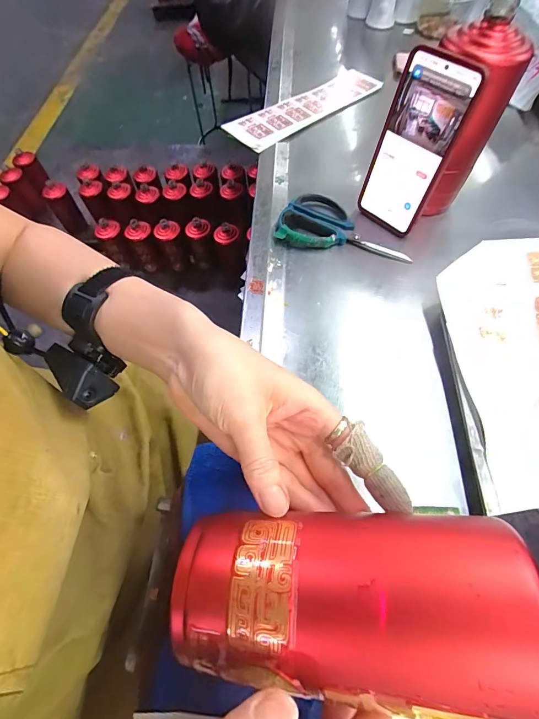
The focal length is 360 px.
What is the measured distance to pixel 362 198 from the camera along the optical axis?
1.478ft

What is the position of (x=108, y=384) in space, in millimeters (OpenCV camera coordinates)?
(-124, 19, 276)

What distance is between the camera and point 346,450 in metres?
0.22

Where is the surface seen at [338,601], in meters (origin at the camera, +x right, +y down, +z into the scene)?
(0.033, 0.114, 0.169)

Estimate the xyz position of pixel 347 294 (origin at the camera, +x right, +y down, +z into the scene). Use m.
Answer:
(0.088, -0.073, 0.403)

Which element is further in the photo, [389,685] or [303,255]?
[303,255]

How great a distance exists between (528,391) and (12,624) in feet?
1.33

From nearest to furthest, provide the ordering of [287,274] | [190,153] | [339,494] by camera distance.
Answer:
[339,494] < [287,274] < [190,153]

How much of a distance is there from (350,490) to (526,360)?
0.25 meters

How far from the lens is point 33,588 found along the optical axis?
0.522ft

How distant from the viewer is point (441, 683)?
0.14 m

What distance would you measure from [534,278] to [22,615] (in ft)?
1.57

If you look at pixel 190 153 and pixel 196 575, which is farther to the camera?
pixel 190 153

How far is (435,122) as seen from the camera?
1.189 feet

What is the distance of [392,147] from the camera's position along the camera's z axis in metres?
0.40

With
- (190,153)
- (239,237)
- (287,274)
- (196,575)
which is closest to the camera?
(196,575)

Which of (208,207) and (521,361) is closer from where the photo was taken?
(521,361)

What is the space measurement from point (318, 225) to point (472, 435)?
0.971 feet

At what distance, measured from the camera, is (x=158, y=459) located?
1.303 ft

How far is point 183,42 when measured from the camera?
1.43 meters

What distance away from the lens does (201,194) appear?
116.5 centimetres

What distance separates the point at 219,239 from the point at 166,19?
2.02 meters

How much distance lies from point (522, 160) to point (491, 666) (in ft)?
2.48
